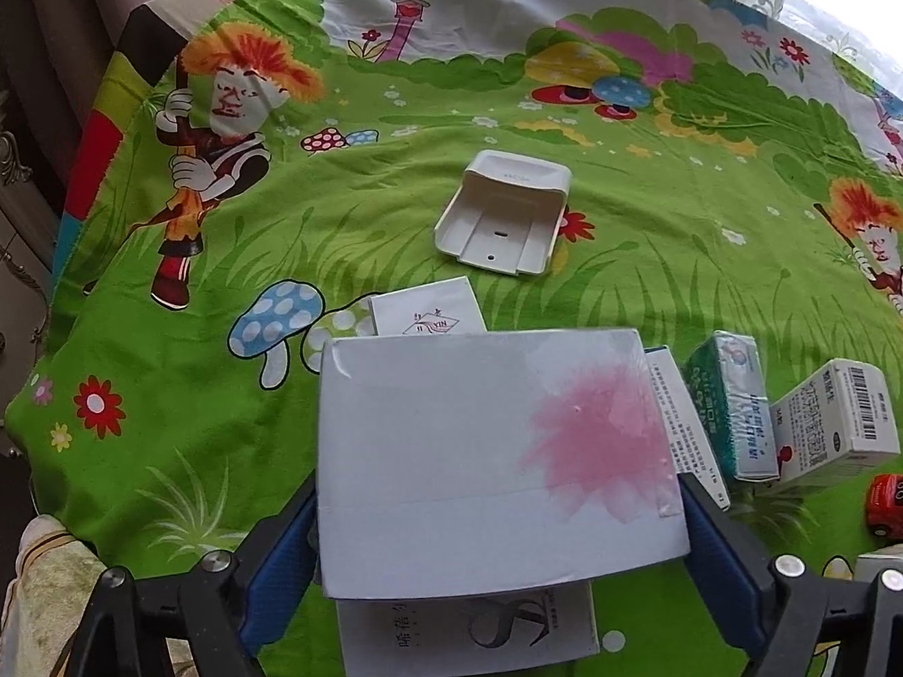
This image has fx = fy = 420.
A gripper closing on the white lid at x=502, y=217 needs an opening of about 0.064 m.
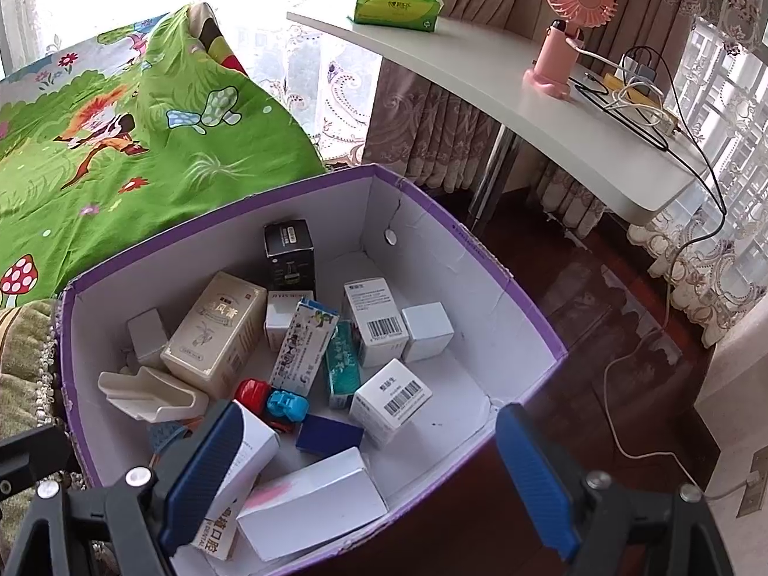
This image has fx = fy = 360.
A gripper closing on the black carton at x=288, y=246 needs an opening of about 0.038 m.
